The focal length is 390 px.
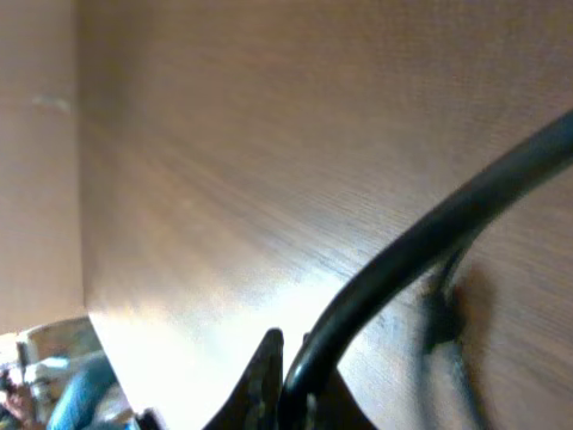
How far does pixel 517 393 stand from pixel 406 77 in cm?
12.7

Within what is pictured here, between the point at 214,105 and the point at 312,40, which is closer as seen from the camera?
the point at 312,40

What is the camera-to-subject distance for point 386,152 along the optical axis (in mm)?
170

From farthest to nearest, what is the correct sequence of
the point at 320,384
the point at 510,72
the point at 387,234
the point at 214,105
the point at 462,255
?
1. the point at 214,105
2. the point at 387,234
3. the point at 462,255
4. the point at 510,72
5. the point at 320,384

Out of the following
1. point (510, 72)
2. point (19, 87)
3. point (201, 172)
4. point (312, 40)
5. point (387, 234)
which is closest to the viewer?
point (510, 72)

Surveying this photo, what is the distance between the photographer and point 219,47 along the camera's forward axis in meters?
0.27

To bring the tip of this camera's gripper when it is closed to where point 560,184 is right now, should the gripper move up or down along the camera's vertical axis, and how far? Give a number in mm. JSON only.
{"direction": "up", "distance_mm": 44}

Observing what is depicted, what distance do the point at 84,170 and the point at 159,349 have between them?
0.35 m

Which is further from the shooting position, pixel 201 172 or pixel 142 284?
pixel 142 284

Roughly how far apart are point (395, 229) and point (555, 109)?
0.246 ft

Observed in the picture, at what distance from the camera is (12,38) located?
563 millimetres

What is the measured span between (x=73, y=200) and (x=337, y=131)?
63.4 cm

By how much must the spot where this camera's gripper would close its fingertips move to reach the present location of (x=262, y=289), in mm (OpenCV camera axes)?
(-18, 15, 165)

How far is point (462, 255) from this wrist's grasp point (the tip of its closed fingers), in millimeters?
86

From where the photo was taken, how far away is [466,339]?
0.490 ft

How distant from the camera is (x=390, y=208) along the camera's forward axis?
171mm

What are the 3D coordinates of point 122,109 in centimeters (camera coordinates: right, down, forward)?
(-19.1, -12.3, 45.4)

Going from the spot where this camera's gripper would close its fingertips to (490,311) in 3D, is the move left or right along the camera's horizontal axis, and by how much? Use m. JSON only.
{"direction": "right", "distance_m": 0.073}

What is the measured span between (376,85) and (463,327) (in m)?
0.11

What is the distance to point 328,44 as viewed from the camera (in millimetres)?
190

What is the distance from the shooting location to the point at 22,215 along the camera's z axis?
64.4cm

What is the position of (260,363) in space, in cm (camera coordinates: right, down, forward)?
(-0.5, 2.9, 7.5)

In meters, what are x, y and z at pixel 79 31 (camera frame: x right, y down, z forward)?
(-0.304, -0.269, 0.571)

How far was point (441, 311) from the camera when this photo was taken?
0.16 meters

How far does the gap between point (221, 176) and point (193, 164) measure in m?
0.05

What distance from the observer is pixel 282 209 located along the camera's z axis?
0.23 metres

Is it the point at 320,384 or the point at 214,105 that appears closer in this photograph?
the point at 320,384
